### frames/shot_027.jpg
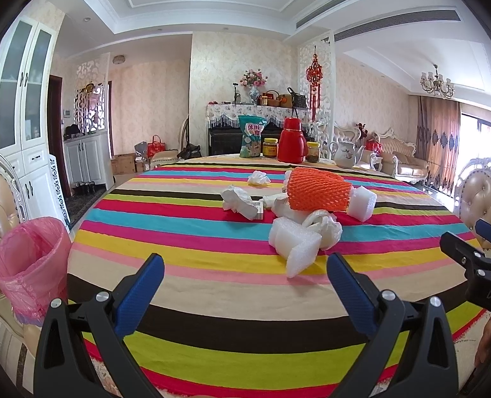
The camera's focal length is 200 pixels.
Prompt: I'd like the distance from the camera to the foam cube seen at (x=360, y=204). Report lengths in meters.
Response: Roughly 0.397 m.

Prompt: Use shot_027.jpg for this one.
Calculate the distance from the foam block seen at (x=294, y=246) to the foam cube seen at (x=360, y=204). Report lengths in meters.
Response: About 0.248 m, straight-line.

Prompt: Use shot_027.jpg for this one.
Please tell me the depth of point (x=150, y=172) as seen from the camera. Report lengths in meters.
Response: 0.772 m.

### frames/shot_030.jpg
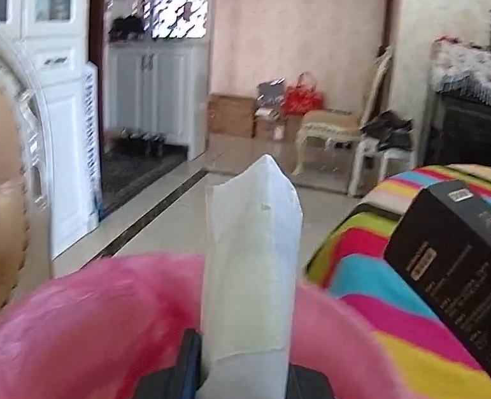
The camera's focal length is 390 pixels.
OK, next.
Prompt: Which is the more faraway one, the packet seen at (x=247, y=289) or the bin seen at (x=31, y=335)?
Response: The more distant is the bin.

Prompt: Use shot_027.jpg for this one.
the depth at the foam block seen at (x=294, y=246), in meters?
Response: Its depth is about 0.259 m.

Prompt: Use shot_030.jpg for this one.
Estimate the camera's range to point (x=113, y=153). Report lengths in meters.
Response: About 3.175 m.

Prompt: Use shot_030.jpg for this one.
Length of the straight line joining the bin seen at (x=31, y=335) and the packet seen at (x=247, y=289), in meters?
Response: Estimated: 0.171 m.

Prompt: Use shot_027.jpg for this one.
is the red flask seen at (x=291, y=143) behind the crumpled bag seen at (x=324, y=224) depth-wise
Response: yes

